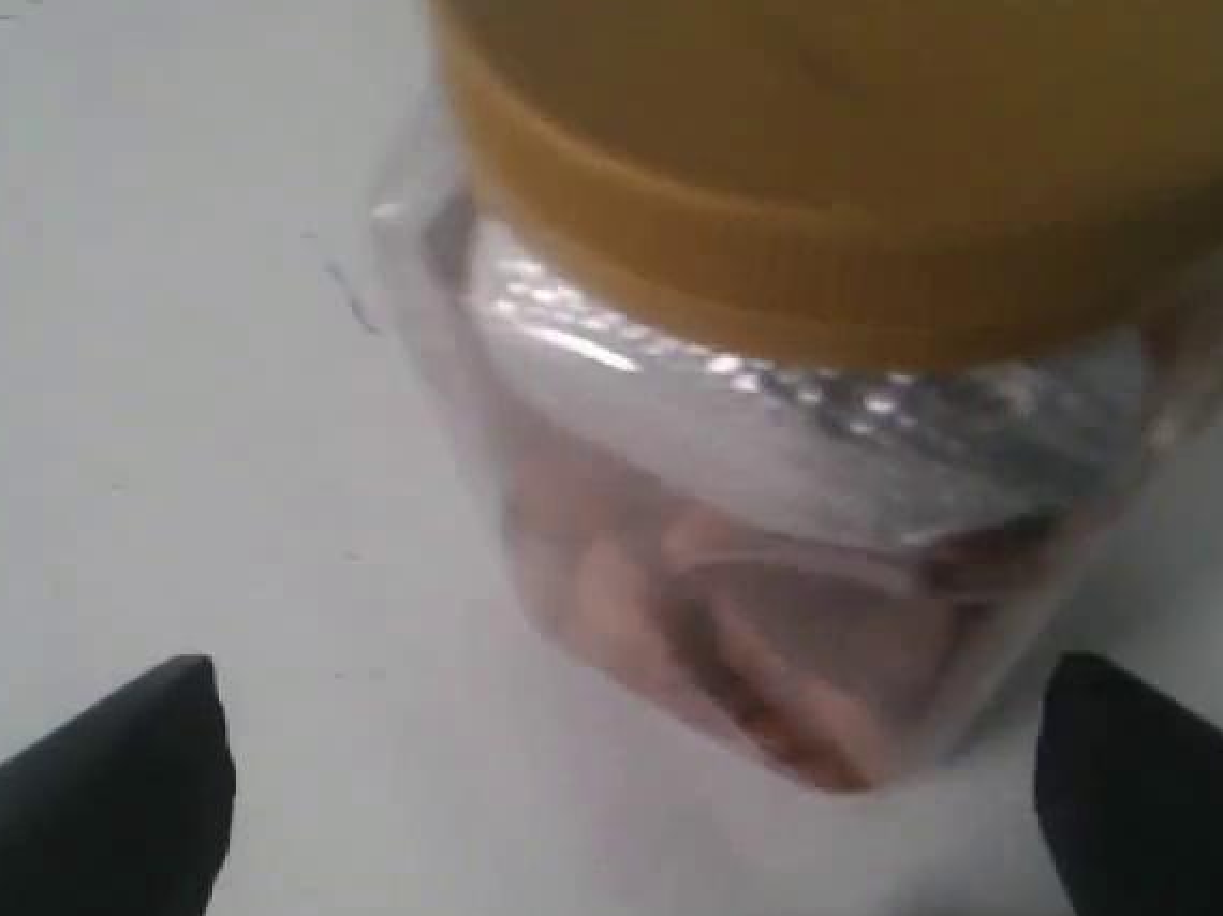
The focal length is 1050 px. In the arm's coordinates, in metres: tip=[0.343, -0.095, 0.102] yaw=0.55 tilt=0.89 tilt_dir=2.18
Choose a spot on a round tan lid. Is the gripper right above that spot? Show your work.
Round tan lid: pixel (844, 174)
Where the gripper would land: (668, 863)
Offset right in the image ~ 0.018 m
Offset up in the image ~ 0.020 m
Image right, in the arm's axes = (cos(yaw), sin(yaw)) = (cos(0.55), sin(0.55)) = (0.853, 0.523)
Image up, in the arm's axes = (-sin(yaw), cos(yaw)) = (-0.523, 0.853)
Move = offset right * image right + offset up * image up = 0.018 * (0.853, 0.523) + 0.020 * (-0.523, 0.853) = (0.005, 0.026) m
Goal = tip + move = (0.343, -0.095) + (0.005, 0.026) = (0.348, -0.069) m
Length of the move = sqrt(0.005**2 + 0.026**2) = 0.026 m
Lined up (within 0.02 m)? 0.026 >= 0.02, so no
